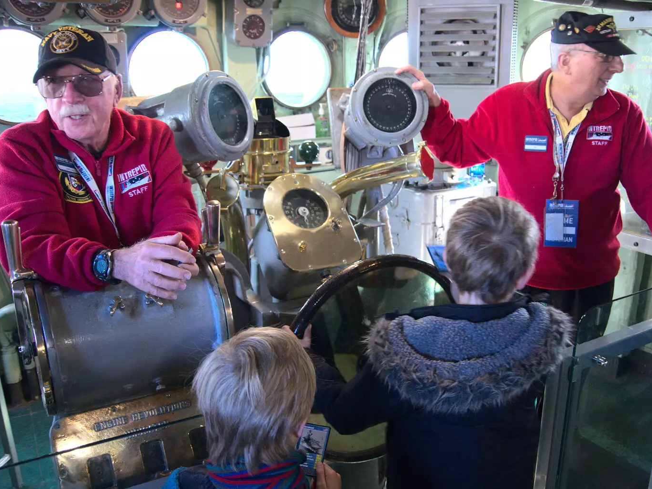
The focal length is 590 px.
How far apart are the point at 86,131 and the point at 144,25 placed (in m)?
2.71

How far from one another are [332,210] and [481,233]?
42.9 inches

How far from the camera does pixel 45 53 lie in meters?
1.57

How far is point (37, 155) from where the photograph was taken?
155cm

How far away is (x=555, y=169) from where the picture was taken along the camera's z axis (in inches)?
82.5

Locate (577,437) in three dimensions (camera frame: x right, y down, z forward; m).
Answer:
(0.68, 0.52, 1.56)

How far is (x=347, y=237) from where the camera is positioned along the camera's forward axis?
2225 millimetres

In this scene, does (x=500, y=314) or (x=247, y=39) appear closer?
(x=500, y=314)

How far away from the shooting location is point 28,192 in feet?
4.93

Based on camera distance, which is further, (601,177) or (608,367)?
(601,177)

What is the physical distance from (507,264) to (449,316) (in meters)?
0.17

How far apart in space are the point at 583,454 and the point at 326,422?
30.8 inches

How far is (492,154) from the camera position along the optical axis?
7.36ft

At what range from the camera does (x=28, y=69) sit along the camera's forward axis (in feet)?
13.0

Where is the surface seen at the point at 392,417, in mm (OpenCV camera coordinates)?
(141, 367, 1238)

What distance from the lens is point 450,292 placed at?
1.83 meters

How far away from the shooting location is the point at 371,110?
2.24 metres

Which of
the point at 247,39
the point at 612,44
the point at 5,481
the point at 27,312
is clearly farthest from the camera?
the point at 247,39

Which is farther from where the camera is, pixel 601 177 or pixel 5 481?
pixel 601 177

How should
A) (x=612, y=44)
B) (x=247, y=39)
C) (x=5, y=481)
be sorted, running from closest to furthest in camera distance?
(x=5, y=481) < (x=612, y=44) < (x=247, y=39)

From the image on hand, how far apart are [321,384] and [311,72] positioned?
4.15 m

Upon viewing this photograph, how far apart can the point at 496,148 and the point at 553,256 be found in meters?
0.46

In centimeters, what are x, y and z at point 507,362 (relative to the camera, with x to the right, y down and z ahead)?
(35, 23, 113)
